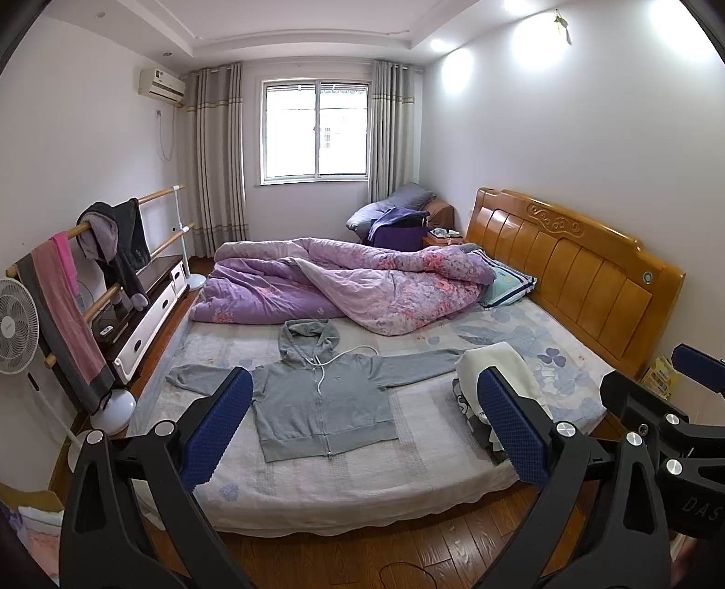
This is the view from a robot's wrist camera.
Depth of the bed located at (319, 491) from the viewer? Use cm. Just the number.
62.2
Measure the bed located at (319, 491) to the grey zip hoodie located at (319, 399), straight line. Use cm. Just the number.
34.7
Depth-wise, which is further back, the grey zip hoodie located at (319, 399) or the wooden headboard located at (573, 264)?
wooden headboard
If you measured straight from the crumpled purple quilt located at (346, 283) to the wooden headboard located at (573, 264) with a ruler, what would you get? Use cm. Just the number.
123.4
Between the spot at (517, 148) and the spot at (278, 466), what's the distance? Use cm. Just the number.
232.9
